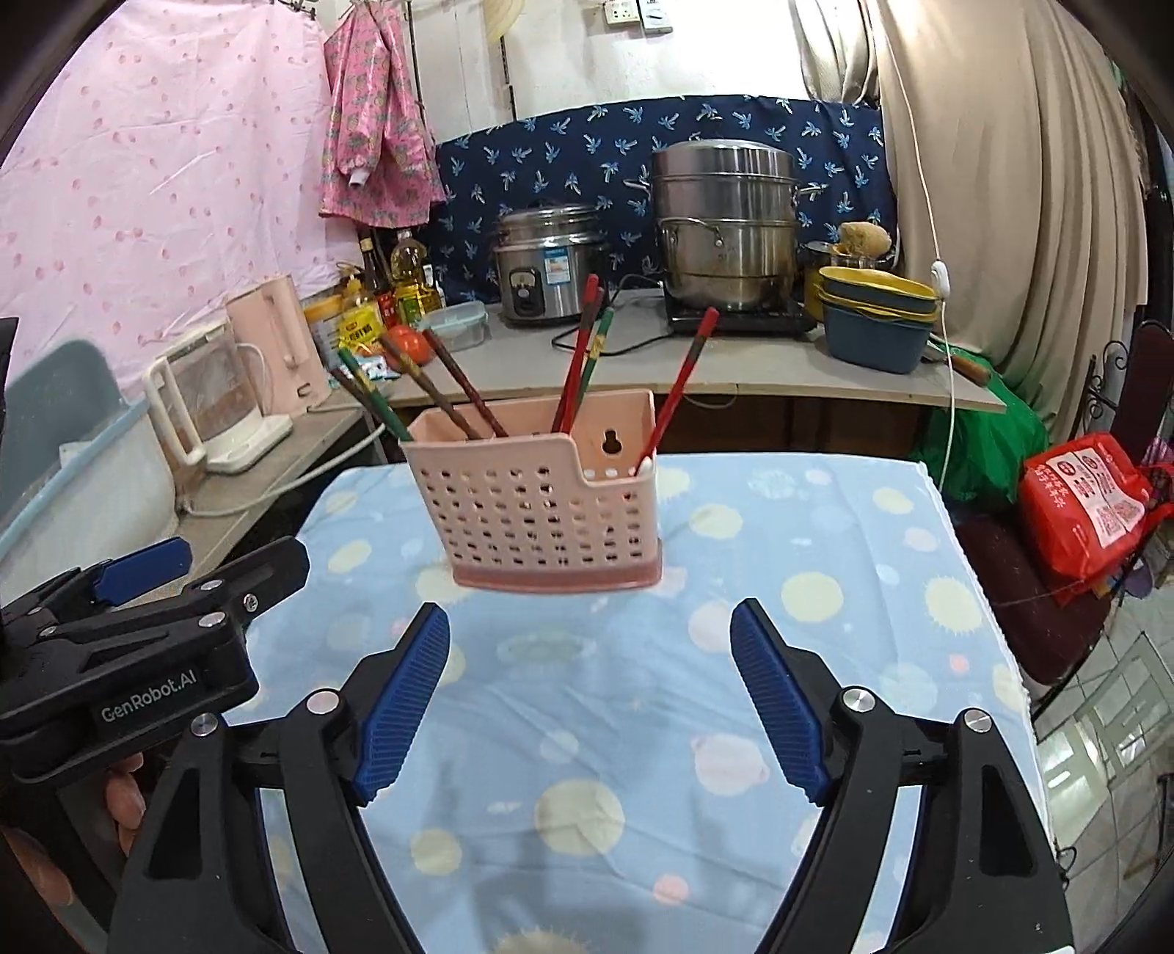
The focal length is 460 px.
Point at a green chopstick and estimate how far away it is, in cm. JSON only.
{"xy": [605, 323], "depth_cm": 31.3}
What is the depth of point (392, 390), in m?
0.72
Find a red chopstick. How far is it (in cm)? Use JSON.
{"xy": [711, 316], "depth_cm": 29.2}
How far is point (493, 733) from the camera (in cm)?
27.1
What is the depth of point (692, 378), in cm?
63.1
